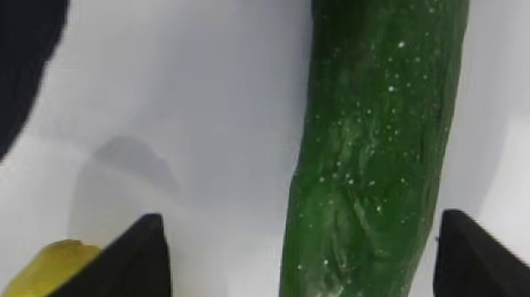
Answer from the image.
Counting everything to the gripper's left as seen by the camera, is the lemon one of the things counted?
yes
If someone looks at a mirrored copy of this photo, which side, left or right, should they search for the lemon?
right
